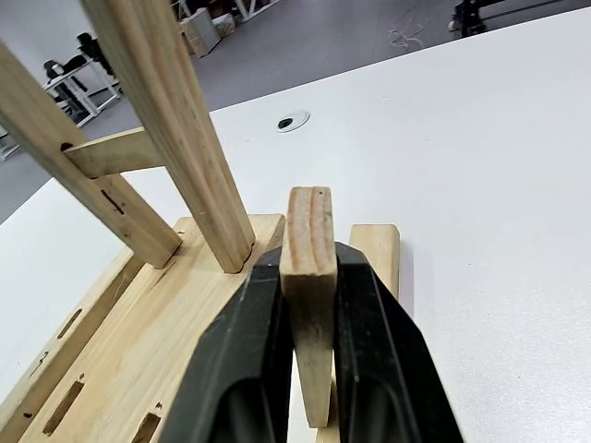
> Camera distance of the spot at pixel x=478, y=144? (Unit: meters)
0.259 m
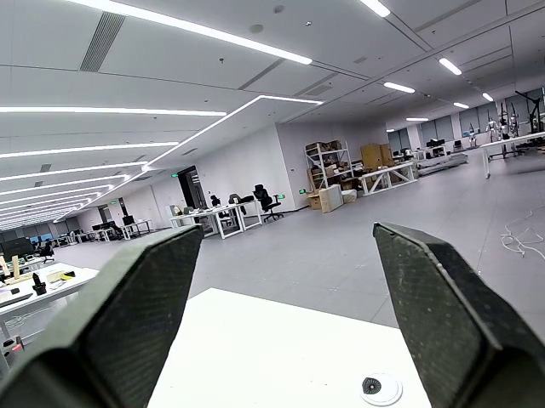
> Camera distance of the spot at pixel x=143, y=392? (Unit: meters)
0.065 m
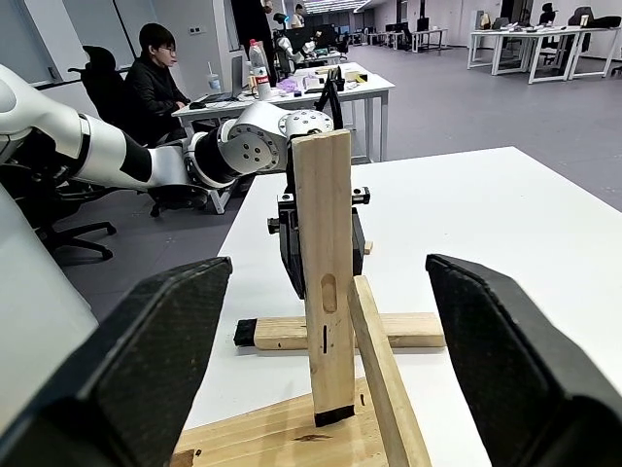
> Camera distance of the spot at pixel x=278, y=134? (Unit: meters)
0.288 m
